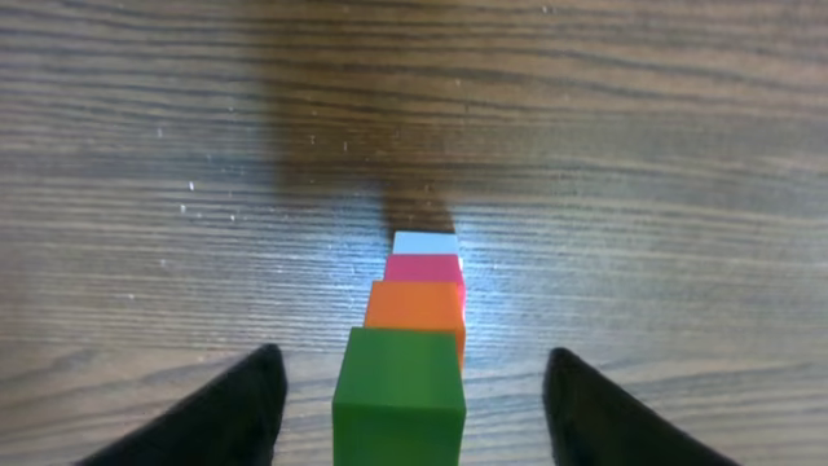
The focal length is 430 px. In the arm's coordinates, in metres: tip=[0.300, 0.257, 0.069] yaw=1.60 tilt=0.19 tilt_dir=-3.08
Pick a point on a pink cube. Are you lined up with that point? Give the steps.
Pink cube: at (422, 269)
Going straight down, the gripper lands at: (413, 367)
Gap right in the picture ≈ 0.002 m
Gap up in the picture ≈ 0.008 m
Picture right, in the arm's axes = (cos(yaw), sin(yaw)) = (cos(1.60), sin(1.60)) = (-0.029, 1.000)
Picture up, in the arm's axes = (-sin(yaw), cos(yaw)) = (-1.000, -0.029)
Move = gap right · picture right + gap up · picture up = 0.002 · (-0.029, 1.000) + 0.008 · (-1.000, -0.029) = (-0.008, 0.002) m
Target = tip + move = (0.300, 0.257) + (-0.008, 0.002) = (0.292, 0.259) m
Length of the move = √((-0.008)² + 0.002²) = 0.008 m
Lined up (within 0.02 m)? 0.008 < 0.02, so yes
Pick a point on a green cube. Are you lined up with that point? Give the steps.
Green cube: at (399, 387)
Going straight down, the gripper lands at: (413, 367)
Gap right in the picture ≈ -0.003 m
Gap up in the picture ≈ 0.006 m, after correcting for the viewing angle (in raw pixels, the point is below the landing spot)
Picture right, in the arm's axes = (cos(yaw), sin(yaw)) = (cos(1.60), sin(1.60)) = (-0.029, 1.000)
Picture up, in the arm's axes = (-sin(yaw), cos(yaw)) = (-1.000, -0.029)
Move = gap right · picture right + gap up · picture up = -0.003 · (-0.029, 1.000) + 0.006 · (-1.000, -0.029) = (-0.006, -0.003) m
Target = tip + move = (0.300, 0.257) + (-0.006, -0.003) = (0.294, 0.254) m
Length of the move = √((-0.006)² + (-0.003)²) = 0.007 m
Lined up (within 0.02 m)? 0.007 < 0.02, so yes
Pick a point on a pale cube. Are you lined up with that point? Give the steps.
Pale cube: at (424, 242)
Going straight down, the gripper lands at: (413, 367)
Gap right in the picture ≈ 0.003 m
Gap up in the picture ≈ 0.005 m
Picture right, in the arm's axes = (cos(yaw), sin(yaw)) = (cos(1.60), sin(1.60)) = (-0.029, 1.000)
Picture up, in the arm's axes = (-sin(yaw), cos(yaw)) = (-1.000, -0.029)
Move = gap right · picture right + gap up · picture up = 0.003 · (-0.029, 1.000) + 0.005 · (-1.000, -0.029) = (-0.005, 0.003) m
Target = tip + move = (0.300, 0.257) + (-0.005, 0.003) = (0.295, 0.260) m
Length of the move = √((-0.005)² + 0.003²) = 0.006 m
Lined up (within 0.02 m)? 0.006 < 0.02, so yes
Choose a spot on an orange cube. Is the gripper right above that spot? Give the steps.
Orange cube: at (414, 310)
Going straight down, the gripper lands at: (413, 367)
Gap right in the picture ≈ 0.000 m
Gap up in the picture ≈ 0.007 m
Picture right, in the arm's axes = (cos(yaw), sin(yaw)) = (cos(1.60), sin(1.60)) = (-0.029, 1.000)
Picture up, in the arm's axes = (-sin(yaw), cos(yaw)) = (-1.000, -0.029)
Move = gap right · picture right + gap up · picture up = 0.000 · (-0.029, 1.000) + 0.007 · (-1.000, -0.029) = (-0.007, 0.000) m
Target = tip + move = (0.300, 0.257) + (-0.007, 0.000) = (0.293, 0.257) m
Length of the move = √((-0.007)² + 0.000²) = 0.007 m
Lined up (within 0.02 m)? 0.007 < 0.02, so yes
